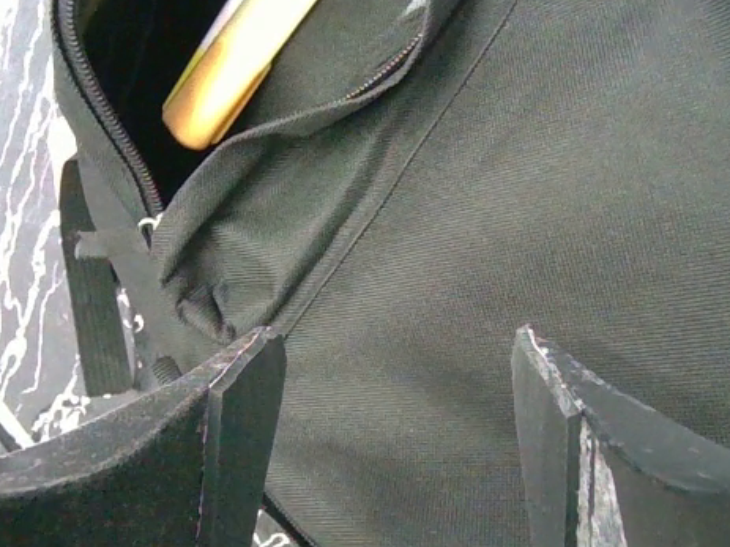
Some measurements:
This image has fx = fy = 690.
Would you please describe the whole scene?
A dark grey fabric bag fills most of the view, with its zip partly open and a white and yellow object sticking out of the opening. It lies on a dark surface with white marble-like veins. Two dark gripper jaws reach in from the bottom corners.

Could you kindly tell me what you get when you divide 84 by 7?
Dividing 84 by 7 gives 12.

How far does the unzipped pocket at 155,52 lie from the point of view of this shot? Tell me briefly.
It's roughly 28 cm from the lens.

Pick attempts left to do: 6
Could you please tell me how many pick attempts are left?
There are 6 pick attempts left.

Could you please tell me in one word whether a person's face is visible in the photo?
No

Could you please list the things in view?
A dark fabric bag with a zip and a strap, a white and yellow object, a marble-patterned surface and two gripper jaws.

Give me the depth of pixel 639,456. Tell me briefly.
The camera is 7 cm from pixel 639,456.

